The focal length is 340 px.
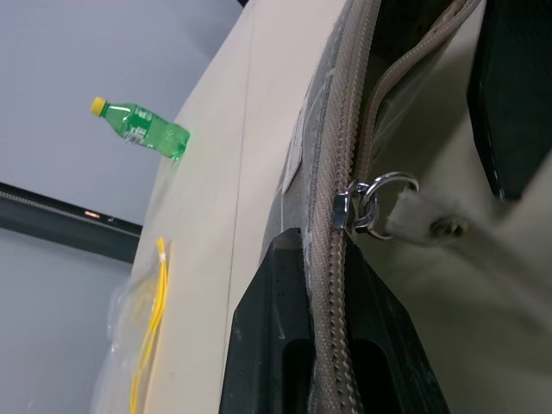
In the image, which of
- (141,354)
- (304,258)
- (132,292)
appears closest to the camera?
(304,258)

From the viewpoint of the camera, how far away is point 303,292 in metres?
0.067

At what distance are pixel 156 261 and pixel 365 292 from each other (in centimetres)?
48.5

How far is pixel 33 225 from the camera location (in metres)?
0.793

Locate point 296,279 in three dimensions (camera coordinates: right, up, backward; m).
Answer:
(0.004, -0.014, -0.069)

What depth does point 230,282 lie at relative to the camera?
11.32 inches

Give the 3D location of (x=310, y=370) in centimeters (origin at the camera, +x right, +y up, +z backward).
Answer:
(0.6, -2.9, -6.2)

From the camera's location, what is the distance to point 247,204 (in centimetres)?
31.3

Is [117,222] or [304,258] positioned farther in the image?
[117,222]

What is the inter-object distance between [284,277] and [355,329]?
0.68 inches

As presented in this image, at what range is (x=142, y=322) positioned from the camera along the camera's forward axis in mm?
445

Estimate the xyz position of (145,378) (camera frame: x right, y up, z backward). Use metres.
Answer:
(-0.139, -0.183, -0.367)

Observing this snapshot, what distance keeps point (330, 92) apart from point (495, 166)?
0.154 feet

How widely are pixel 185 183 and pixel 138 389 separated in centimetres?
29.3

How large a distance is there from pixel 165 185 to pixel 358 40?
0.634m

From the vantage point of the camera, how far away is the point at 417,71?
0.095 meters

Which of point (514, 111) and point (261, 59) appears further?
point (261, 59)

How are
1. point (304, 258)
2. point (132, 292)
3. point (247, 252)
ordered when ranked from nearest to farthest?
point (304, 258) < point (247, 252) < point (132, 292)

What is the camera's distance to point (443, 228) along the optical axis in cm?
9.0

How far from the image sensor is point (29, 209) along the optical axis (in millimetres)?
779

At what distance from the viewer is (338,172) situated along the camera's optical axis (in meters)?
0.073

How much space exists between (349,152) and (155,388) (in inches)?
14.07

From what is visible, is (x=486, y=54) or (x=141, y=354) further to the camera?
(x=141, y=354)
